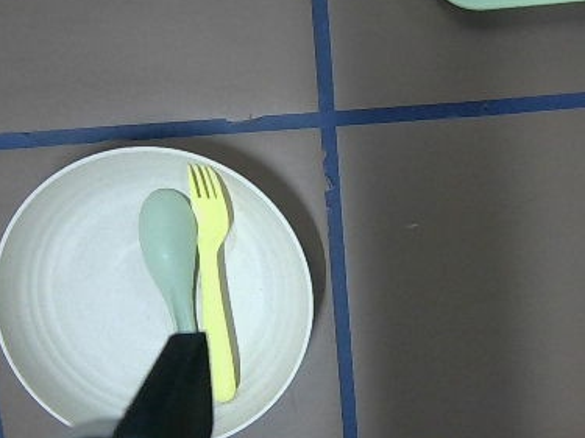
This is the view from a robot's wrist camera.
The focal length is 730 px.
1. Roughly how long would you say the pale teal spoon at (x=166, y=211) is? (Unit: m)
around 0.072 m
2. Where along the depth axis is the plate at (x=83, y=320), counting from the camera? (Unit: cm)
around 47.8 cm
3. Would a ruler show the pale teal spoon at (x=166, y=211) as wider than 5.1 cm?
nope
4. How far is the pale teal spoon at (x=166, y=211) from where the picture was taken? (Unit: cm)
around 45.8 cm
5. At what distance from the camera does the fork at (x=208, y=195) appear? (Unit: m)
around 0.455 m
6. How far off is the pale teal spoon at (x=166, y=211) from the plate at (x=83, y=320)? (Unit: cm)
around 9.6 cm
